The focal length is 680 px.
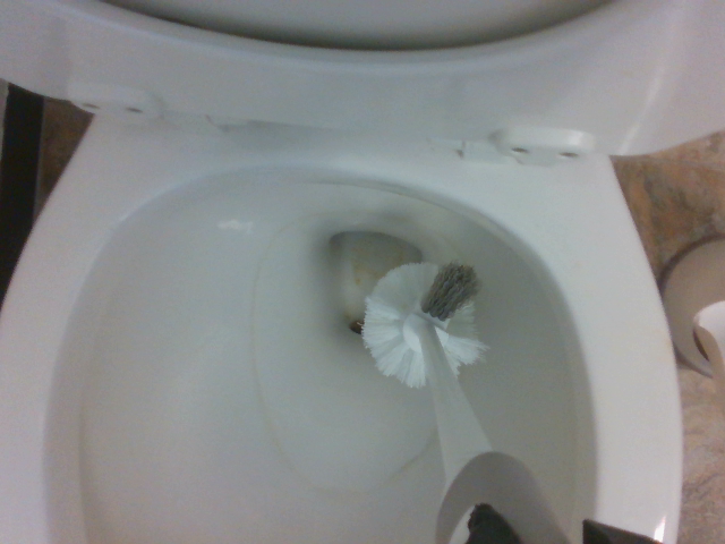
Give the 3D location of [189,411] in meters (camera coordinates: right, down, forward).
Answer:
(-0.120, 0.101, 0.475)

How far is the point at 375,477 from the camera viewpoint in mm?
509

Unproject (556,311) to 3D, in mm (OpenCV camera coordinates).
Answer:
(97, 23, 346)

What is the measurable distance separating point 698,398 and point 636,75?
1.864 ft

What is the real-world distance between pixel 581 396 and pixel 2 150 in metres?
0.577

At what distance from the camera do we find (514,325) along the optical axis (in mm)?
414

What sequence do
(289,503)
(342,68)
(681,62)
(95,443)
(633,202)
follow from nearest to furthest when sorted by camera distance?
(681,62) < (342,68) < (95,443) < (289,503) < (633,202)

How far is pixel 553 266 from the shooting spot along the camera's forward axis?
0.333 metres

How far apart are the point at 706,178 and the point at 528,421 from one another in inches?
16.29

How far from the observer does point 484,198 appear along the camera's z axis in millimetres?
337

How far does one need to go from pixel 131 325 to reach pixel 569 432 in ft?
0.852

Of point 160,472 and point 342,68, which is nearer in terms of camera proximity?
point 342,68

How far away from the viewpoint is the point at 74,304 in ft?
1.180

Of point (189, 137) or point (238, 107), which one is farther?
point (189, 137)

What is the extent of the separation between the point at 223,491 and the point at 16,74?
1.026 ft

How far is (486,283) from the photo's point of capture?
44.1 centimetres

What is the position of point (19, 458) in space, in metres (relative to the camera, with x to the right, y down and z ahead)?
(-0.178, 0.100, 0.358)

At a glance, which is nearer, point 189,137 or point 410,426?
point 189,137

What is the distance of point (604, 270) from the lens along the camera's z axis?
330 millimetres

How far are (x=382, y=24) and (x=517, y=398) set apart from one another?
27.2cm

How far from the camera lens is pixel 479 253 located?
0.430 meters

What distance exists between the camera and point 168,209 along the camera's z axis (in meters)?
0.376

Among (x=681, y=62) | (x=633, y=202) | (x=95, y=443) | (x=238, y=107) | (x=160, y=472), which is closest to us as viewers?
(x=681, y=62)
